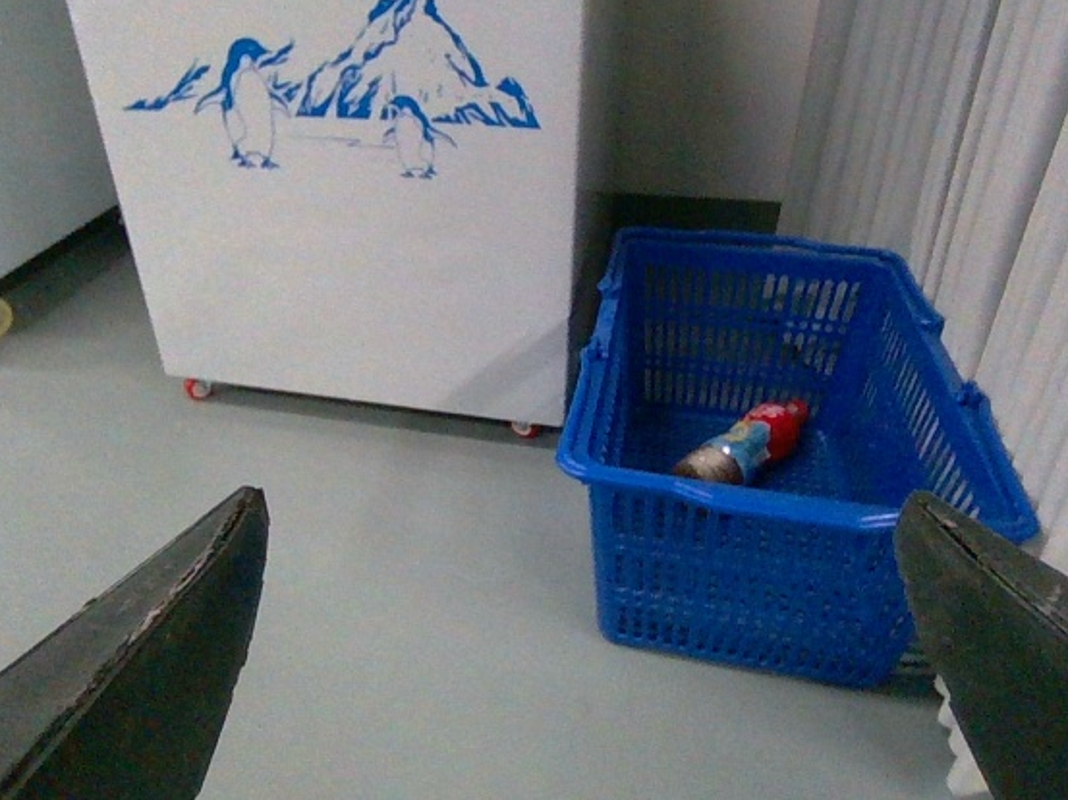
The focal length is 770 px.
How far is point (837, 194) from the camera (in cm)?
100.9
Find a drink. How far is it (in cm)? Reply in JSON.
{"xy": [744, 445], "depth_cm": 84.6}
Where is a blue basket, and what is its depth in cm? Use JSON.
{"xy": [767, 574], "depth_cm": 60.3}
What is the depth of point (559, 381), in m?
0.906
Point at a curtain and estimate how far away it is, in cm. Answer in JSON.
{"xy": [1036, 163], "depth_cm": 53.9}
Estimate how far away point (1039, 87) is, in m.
0.528
